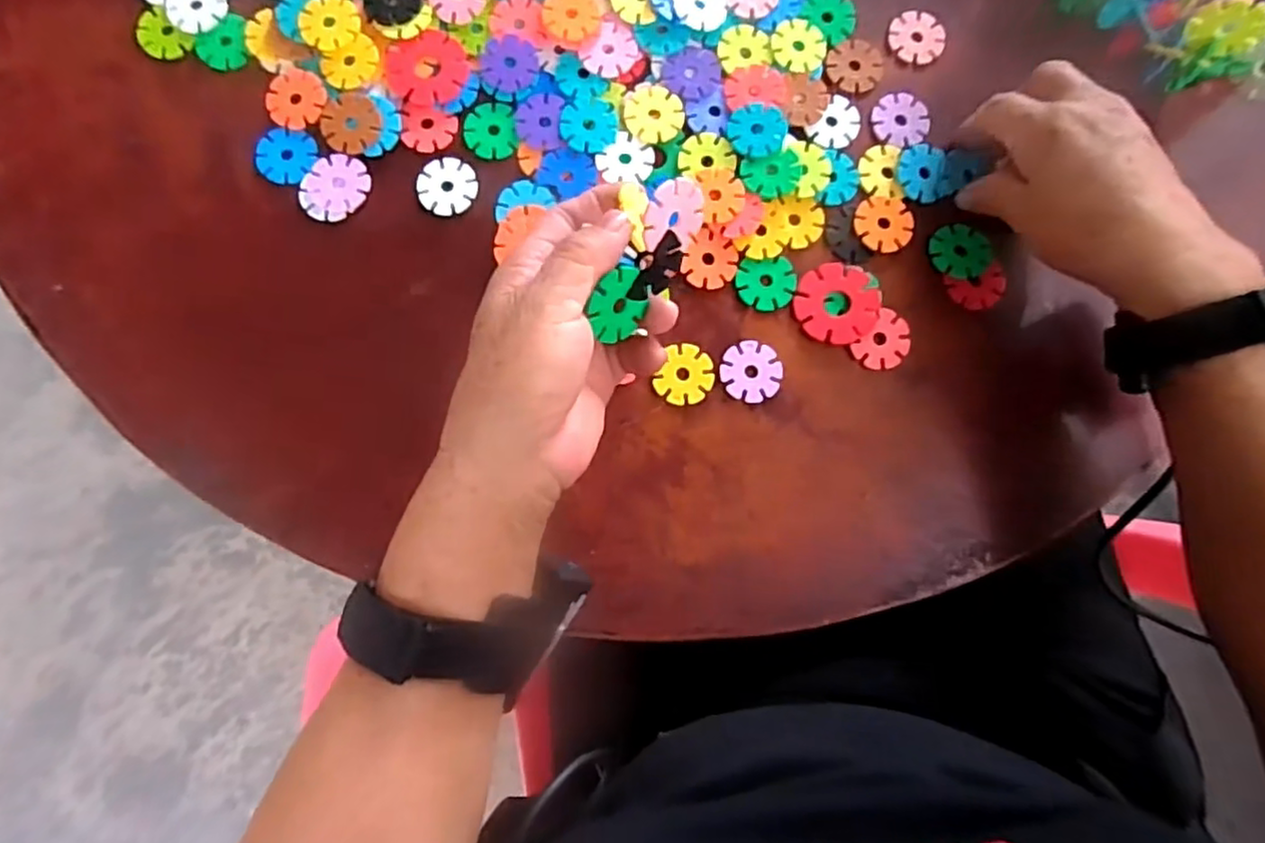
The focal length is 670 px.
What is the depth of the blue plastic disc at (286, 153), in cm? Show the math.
Edges: (253, 156), (317, 156)
Actual span ~ 3.4 cm
Apparent span = 317 - 253 = 64 px
Depth = focal length * actual span / apparent span = 670 * 3.4 / 64 = 35.6 cm
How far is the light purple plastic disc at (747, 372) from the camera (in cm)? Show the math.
Edges: (718, 372), (783, 372)
Actual span ~ 3.4 cm
Apparent span = 783 - 718 = 65 px
Depth = focal length * actual span / apparent span = 670 * 3.4 / 65 = 35.0 cm
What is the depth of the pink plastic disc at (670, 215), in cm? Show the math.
Edges: (685, 176), (685, 250)
Actual span ~ 3.0 cm
Apparent span = 250 - 176 = 74 px
Depth = focal length * actual span / apparent span = 670 * 3.0 / 74 = 27.2 cm
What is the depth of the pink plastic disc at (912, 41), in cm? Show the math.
Edges: (886, 38), (946, 38)
Actual span ~ 3.4 cm
Apparent span = 946 - 886 = 60 px
Depth = focal length * actual span / apparent span = 670 * 3.4 / 60 = 38.0 cm
